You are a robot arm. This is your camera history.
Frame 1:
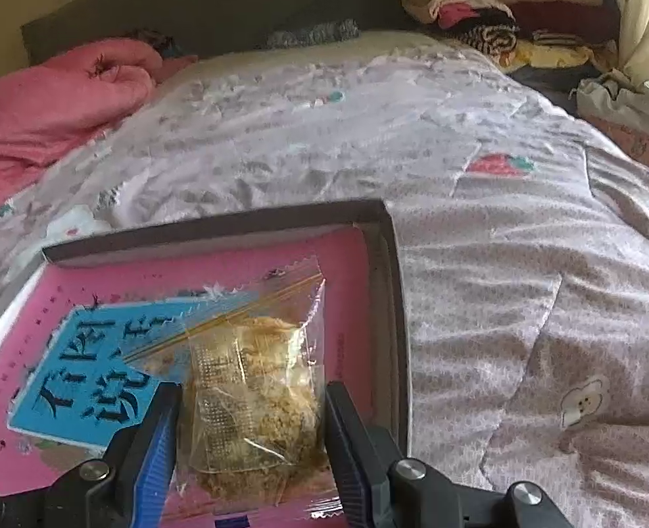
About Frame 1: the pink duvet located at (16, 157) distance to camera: 59.5 cm.
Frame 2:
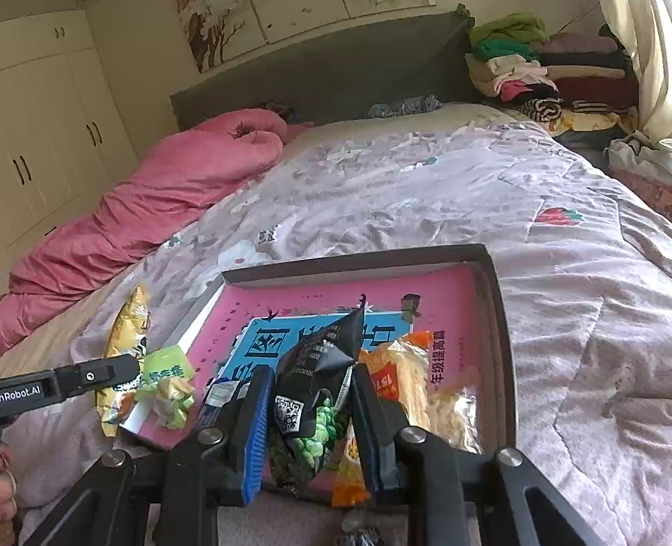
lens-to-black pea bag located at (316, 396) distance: 9.9 cm.
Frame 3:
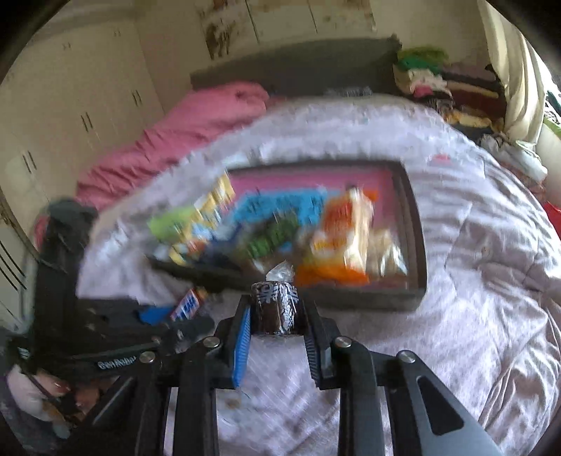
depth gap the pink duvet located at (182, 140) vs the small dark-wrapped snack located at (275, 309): 57.3 cm.
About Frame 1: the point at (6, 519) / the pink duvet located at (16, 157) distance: 80.4 cm.
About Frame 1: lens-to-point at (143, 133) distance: 64.6 cm.
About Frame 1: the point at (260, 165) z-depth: 44.8 cm.
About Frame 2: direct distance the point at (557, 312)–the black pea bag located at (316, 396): 22.5 cm.
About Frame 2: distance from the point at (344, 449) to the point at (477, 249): 21.6 cm.
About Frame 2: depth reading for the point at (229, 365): 28.4 cm.
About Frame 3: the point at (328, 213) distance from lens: 17.4 cm.
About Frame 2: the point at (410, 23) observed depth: 151.6 cm.
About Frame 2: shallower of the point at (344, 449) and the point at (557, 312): The point at (344, 449).
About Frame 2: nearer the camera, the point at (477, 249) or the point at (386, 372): The point at (386, 372).
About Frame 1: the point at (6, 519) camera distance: 4.8 cm.
